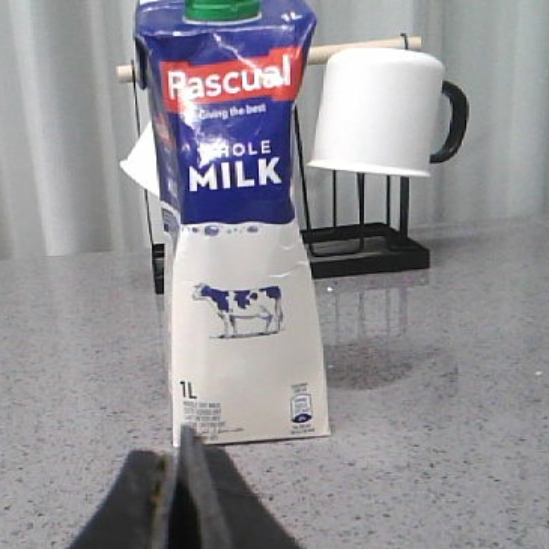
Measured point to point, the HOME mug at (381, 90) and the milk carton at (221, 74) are 28.9cm apart.
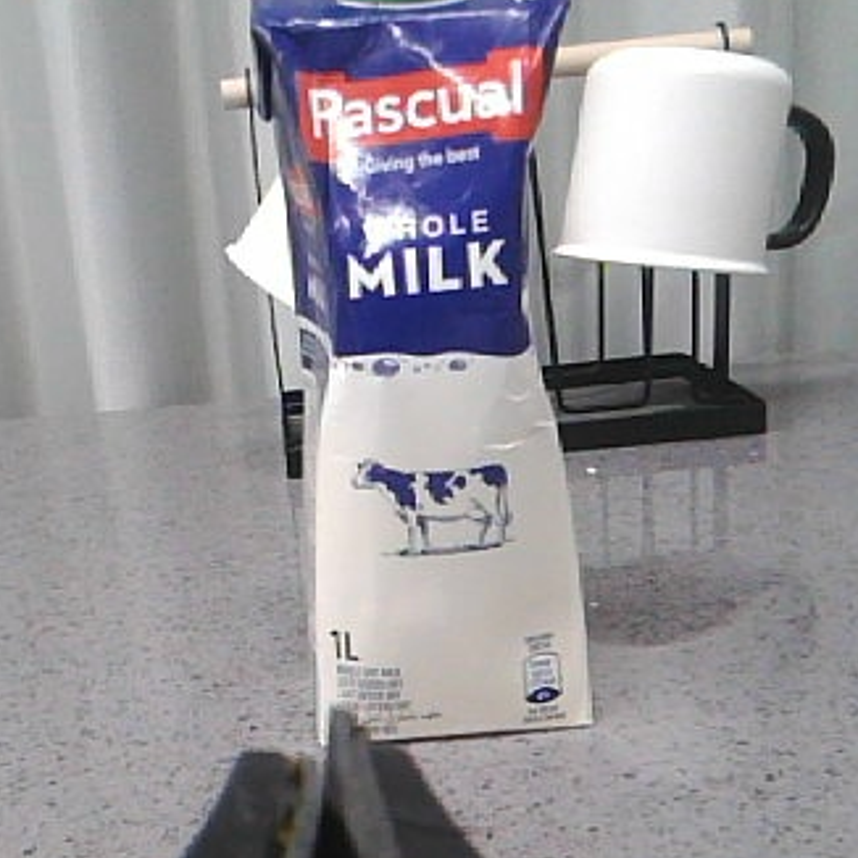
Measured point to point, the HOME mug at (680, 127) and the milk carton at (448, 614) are 30.1cm apart.
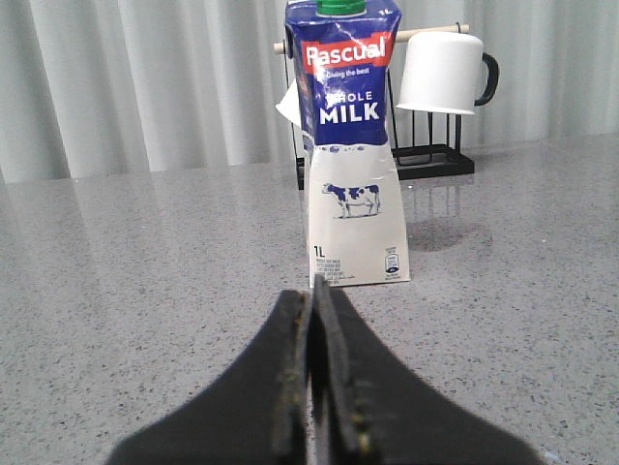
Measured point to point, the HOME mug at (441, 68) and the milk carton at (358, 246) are 29.9cm apart.
